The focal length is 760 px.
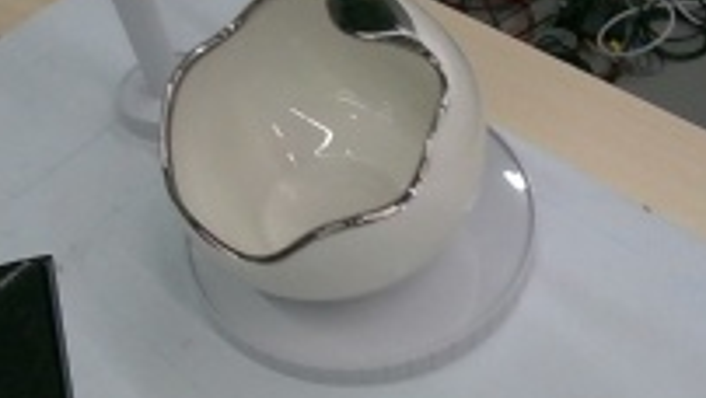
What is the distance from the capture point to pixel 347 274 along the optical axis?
0.933 ft

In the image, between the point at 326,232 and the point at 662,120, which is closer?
the point at 326,232

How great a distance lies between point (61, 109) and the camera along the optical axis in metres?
0.45

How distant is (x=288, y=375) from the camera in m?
0.33

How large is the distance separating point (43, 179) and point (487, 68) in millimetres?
265

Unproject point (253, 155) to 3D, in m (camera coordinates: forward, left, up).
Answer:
(0.363, 0.047, 0.020)

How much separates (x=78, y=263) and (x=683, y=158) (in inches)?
12.63

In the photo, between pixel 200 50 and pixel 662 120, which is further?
pixel 662 120

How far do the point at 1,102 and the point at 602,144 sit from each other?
0.35m

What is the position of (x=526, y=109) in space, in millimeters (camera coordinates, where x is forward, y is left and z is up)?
(445, -100, 51)

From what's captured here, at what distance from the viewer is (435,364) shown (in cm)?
31.9

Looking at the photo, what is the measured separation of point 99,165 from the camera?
42.1cm

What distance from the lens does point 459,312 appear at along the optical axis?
32.5cm

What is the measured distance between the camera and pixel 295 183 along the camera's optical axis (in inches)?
14.67

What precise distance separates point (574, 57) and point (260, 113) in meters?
1.10

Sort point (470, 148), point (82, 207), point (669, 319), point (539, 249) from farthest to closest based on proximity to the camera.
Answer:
1. point (82, 207)
2. point (539, 249)
3. point (669, 319)
4. point (470, 148)

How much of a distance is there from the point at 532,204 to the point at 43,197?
257 millimetres

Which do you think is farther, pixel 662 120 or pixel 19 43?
pixel 19 43

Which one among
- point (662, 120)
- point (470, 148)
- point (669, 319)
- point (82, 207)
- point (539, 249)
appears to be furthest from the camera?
point (662, 120)

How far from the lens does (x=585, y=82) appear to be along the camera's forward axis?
0.46 meters

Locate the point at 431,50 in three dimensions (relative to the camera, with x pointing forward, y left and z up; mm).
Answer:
(284, -29, 54)

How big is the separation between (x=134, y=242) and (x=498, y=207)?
0.596 feet

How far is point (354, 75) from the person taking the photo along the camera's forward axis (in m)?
0.35
